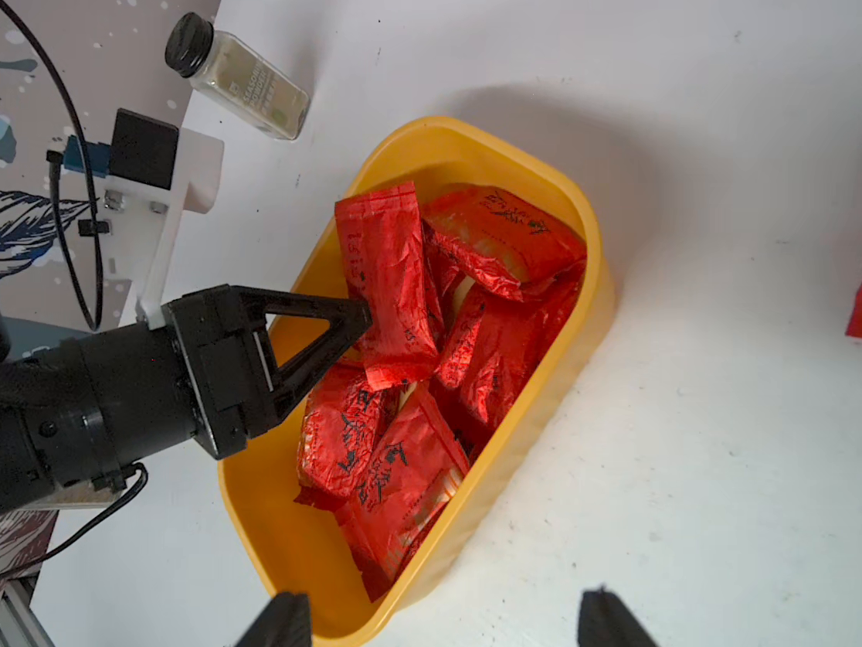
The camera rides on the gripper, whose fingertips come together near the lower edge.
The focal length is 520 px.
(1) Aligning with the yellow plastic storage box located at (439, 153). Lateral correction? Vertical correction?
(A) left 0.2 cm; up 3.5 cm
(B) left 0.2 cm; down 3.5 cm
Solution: (A) left 0.2 cm; up 3.5 cm
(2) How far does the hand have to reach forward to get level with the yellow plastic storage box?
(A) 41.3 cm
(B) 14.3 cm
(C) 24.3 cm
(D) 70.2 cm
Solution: (C) 24.3 cm
